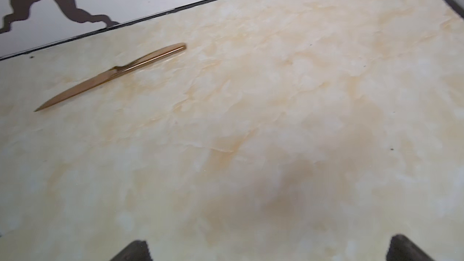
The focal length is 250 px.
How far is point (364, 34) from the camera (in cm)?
32.5
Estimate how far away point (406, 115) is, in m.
0.254
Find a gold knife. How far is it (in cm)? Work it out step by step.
Pixel: (109, 77)
Edge pixels: (45, 102), (185, 43)
Apparent size = √((185 - 45)² + (102 - 43)²) = 152 px
Physical size ≈ 20.8 cm
Depth = focal length · physical size / apparent size = 250 · 20.8 / 152 = 34.2 cm
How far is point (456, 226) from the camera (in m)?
0.197
